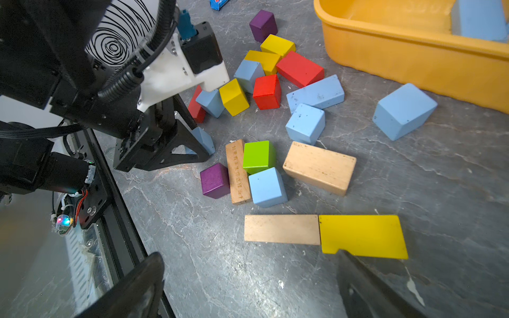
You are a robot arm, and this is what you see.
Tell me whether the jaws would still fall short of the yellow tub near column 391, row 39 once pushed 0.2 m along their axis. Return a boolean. False
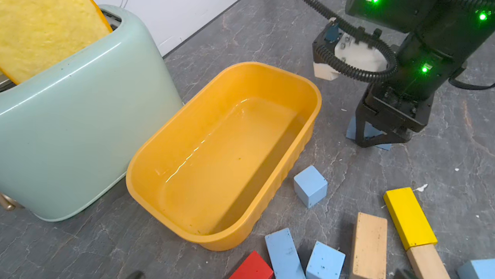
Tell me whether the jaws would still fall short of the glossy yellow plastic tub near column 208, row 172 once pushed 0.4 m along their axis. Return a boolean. False
